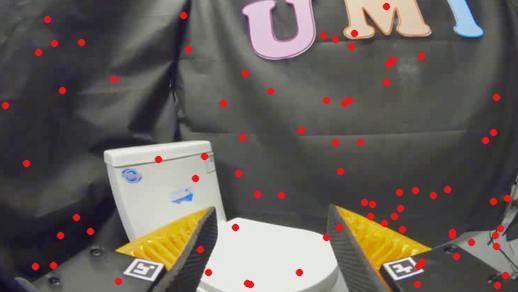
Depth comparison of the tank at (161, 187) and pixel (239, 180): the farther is pixel (239, 180).
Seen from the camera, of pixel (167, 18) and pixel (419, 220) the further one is pixel (167, 18).
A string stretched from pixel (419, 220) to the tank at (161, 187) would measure 88.1 centimetres.
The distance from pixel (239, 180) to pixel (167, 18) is 87.1 centimetres.
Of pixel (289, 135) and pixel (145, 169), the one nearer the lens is pixel (145, 169).
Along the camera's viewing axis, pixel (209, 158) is 74.4 centimetres out.
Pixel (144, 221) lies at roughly 53.6 centimetres from the camera.
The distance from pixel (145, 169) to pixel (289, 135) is 49.7 centimetres.
